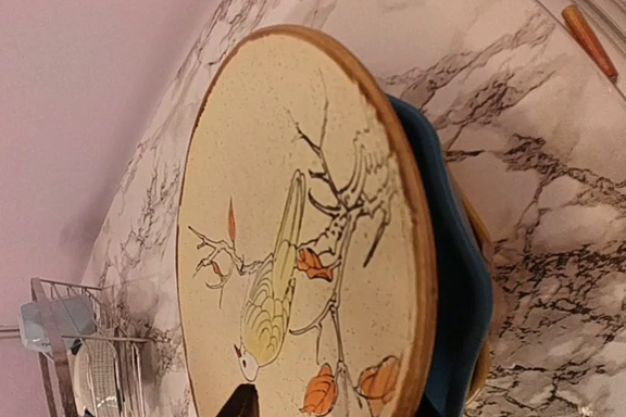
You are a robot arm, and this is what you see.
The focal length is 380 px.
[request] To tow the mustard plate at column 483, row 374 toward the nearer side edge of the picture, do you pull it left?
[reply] No
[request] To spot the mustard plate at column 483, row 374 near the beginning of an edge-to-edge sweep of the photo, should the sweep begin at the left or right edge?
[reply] Right
